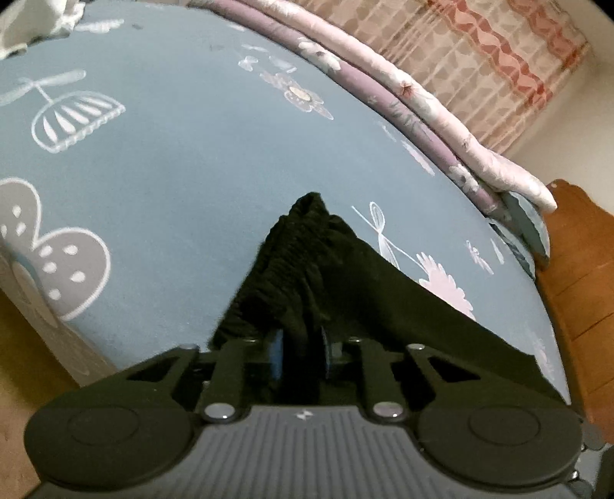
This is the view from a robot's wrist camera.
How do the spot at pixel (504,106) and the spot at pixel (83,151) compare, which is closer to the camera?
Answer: spot at pixel (83,151)
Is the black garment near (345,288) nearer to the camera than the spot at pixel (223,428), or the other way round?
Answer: spot at pixel (223,428)
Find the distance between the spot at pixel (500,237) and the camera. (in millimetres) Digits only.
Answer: 1010
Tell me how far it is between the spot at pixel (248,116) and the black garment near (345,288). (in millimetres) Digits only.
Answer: 268
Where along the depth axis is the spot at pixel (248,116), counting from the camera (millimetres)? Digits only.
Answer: 330
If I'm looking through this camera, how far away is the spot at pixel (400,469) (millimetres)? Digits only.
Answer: 41
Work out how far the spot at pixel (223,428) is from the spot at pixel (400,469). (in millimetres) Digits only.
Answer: 38
